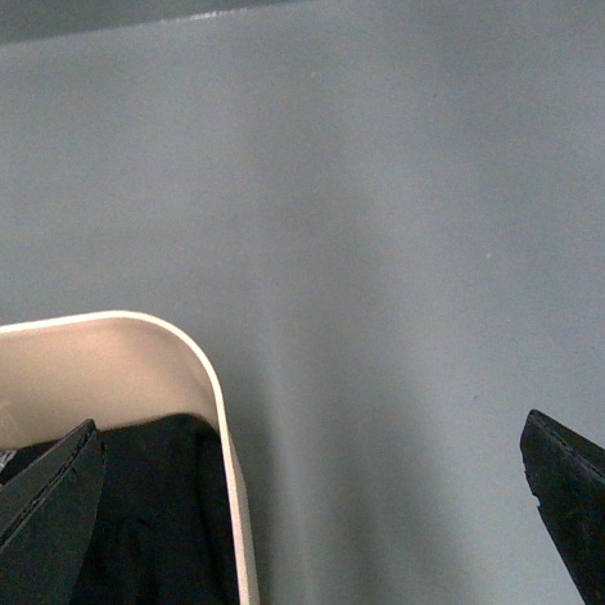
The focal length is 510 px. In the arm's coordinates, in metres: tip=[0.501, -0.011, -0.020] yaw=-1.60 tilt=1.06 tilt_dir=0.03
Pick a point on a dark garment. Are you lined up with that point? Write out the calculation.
Dark garment: at (159, 558)
Going straight down, the gripper lands at: (310, 567)
Offset right in the picture: about -0.089 m
Offset up in the picture: about -0.003 m
Picture right, in the arm's axes = (cos(yaw), sin(yaw)) = (cos(-1.60), sin(-1.60)) = (-0.029, -1.000)
Picture up, in the arm's axes = (-sin(yaw), cos(yaw)) = (1.000, -0.029)
Move = offset right * picture right + offset up * picture up = -0.089 * (-0.029, -1.000) + (-0.003) * (1.000, -0.029) = (0.000, 0.089) m
New position = tip + move = (0.501, -0.011) + (0.000, 0.089) = (0.501, 0.078) m
Length of the move = sqrt(0.000^2 + 0.089^2) = 0.089 m
Lined up (within 0.02 m)? 0.089 >= 0.02, so no
